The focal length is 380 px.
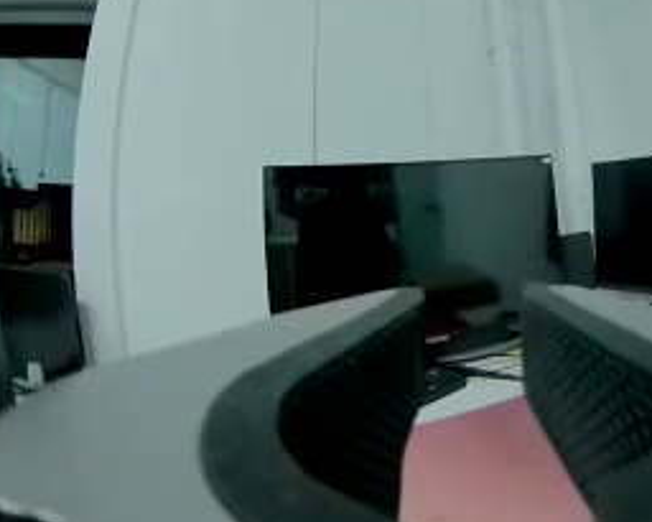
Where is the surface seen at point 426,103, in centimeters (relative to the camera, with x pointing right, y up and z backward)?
(25.0, 40.6, -92.9)

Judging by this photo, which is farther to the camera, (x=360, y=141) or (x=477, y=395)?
(x=360, y=141)

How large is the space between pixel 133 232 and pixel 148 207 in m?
0.068

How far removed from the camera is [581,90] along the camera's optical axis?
0.936 metres

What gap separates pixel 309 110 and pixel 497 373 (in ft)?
2.418

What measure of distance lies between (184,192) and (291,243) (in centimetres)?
34.0

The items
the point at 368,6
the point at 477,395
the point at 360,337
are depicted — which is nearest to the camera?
the point at 360,337

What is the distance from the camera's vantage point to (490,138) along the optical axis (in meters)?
0.957

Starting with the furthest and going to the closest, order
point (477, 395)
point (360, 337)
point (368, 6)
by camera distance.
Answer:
point (368, 6) → point (477, 395) → point (360, 337)

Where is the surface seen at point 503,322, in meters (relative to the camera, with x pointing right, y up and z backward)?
(0.361, -0.149, -0.796)

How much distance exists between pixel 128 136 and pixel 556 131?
1.131 meters

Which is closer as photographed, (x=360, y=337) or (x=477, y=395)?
(x=360, y=337)

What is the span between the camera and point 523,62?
889mm

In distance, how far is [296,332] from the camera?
99 mm

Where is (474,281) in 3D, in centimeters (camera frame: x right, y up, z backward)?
(29.6, -5.4, -77.5)

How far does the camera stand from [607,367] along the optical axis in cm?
7.4

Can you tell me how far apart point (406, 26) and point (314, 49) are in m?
0.264

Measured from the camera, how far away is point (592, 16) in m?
0.886

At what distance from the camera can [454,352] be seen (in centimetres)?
89.9

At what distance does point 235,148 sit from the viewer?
3.002 feet

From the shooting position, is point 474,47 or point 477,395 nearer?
point 477,395

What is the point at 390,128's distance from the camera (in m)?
0.935

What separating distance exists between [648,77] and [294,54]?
1.039 m
